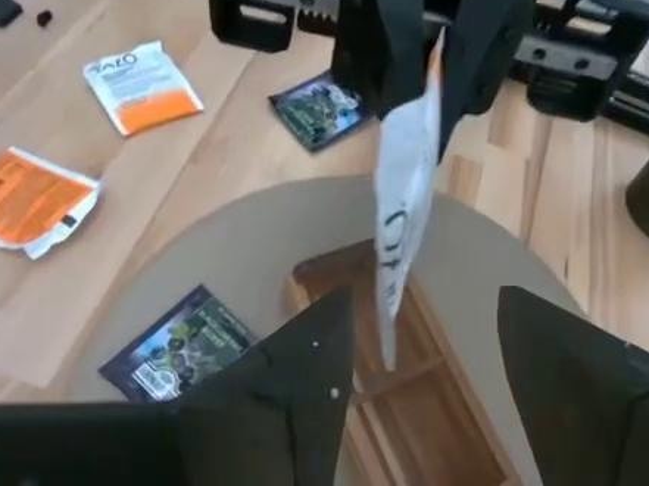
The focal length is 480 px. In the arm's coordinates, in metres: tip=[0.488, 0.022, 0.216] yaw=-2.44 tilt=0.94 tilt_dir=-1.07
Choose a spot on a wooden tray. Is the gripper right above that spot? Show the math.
Wooden tray: at (423, 441)
Where the gripper would land: (309, 437)
Gap right in the picture ≈ 0.072 m
Gap up in the picture ≈ -0.001 m
Picture right, in the arm's axes = (cos(yaw), sin(yaw)) = (cos(-2.44), sin(-2.44)) = (-0.764, -0.645)
Picture up, in the arm's axes = (-sin(yaw), cos(yaw)) = (0.645, -0.764)
Move = gap right × picture right + gap up × picture up = 0.072 × (-0.764, -0.645) + (-0.001) × (0.645, -0.764) = (-0.056, -0.046) m
Target = tip + move = (0.488, 0.022) + (-0.056, -0.046) = (0.432, -0.024) m
Length of the move = √((-0.056)² + (-0.046)²) = 0.072 m
Lined up (within 0.02 m)? 0.072 ≥ 0.02, so no
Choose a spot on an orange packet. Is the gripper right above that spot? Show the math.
Orange packet: at (24, 205)
Where the gripper would land: (309, 437)
Gap right in the picture ≈ -0.201 m
Gap up in the picture ≈ 0.133 m
Picture right, in the arm's axes = (cos(yaw), sin(yaw)) = (cos(-2.44), sin(-2.44)) = (-0.764, -0.645)
Picture up, in the arm's axes = (-sin(yaw), cos(yaw)) = (0.645, -0.764)
Move = gap right × picture right + gap up × picture up = -0.201 × (-0.764, -0.645) + 0.133 × (0.645, -0.764) = (0.239, 0.028) m
Target = tip + move = (0.488, 0.022) + (0.239, 0.028) = (0.727, 0.050) m
Length of the move = √(0.239² + 0.028²) = 0.241 m
Lined up (within 0.02 m)? 0.241 ≥ 0.02, so no
